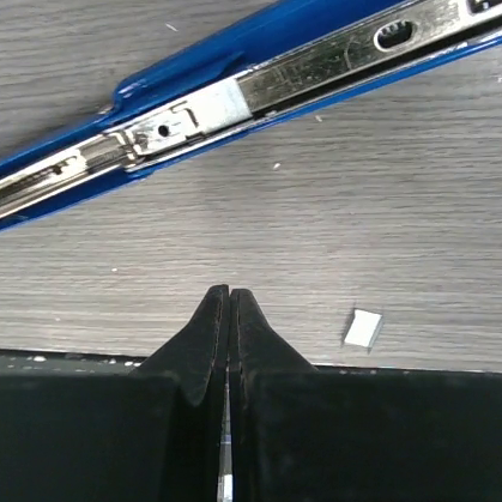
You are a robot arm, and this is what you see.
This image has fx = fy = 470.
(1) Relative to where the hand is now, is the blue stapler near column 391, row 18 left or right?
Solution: right
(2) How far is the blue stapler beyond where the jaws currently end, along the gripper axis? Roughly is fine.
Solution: 36 mm
